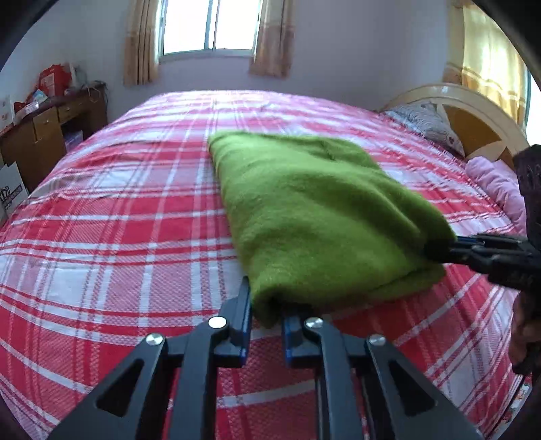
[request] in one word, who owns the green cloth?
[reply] unknown
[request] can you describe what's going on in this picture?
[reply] a black gripper is holding a piece of green cloth over a bed with a red and white striped and checked cover. there are curtained windows in the background, a cluttered wooden cabinet on the left and a curved wooden headboard on the right. part of a hand and another black device show at the right edge.
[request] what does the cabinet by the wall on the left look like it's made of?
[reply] it looks like it's made of wood.
[request] Camera distance of the surface at 424,216, in cm? Tell me briefly.
[reply] It's 14.3 cm away.
[request] Compared with the surface at 166,324, is the bed near 100,210 closer to the camera?
[reply] no
